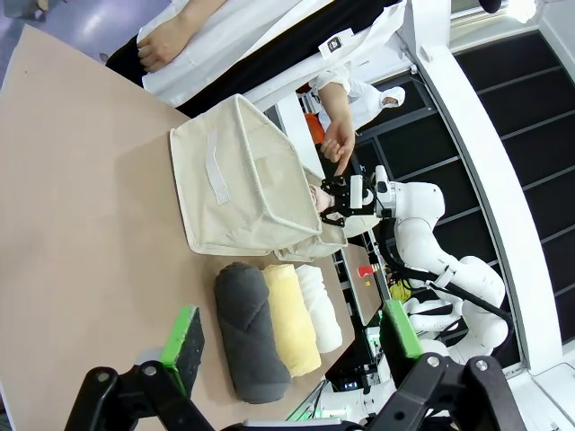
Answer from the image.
For my lab report, what is the width of the dark grey towel near x=248, y=334 (centimeters)? Answer: About 7.5cm, judging by the image.
i need the depth for the white towel near x=321, y=308
Use centimeters. Answer: I'd say 73.1cm.
Depth estimate for the pale yellow towel near x=289, y=319, please. Use centimeters. Answer: Depth: 57.5cm.
